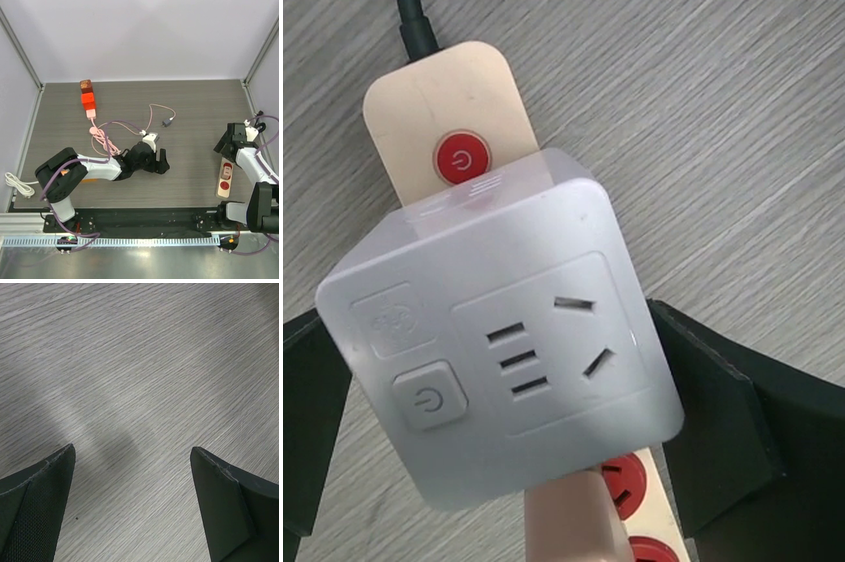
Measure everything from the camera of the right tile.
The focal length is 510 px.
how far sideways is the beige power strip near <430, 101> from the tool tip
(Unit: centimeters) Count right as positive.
-1.9
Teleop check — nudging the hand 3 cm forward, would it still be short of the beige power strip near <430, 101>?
yes
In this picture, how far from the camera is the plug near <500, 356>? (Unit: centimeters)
9.7
